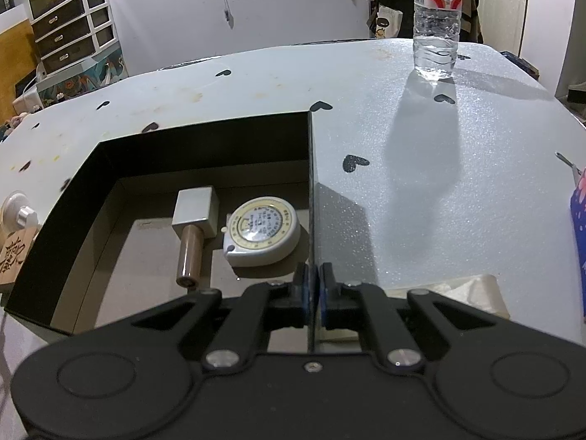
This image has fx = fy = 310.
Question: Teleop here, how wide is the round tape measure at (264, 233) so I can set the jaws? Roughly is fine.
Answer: 2 in

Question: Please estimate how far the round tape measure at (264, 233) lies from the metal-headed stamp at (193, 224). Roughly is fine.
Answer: 2 in

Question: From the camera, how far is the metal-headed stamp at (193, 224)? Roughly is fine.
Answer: 9 in

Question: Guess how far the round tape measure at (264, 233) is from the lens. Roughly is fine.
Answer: 8 in

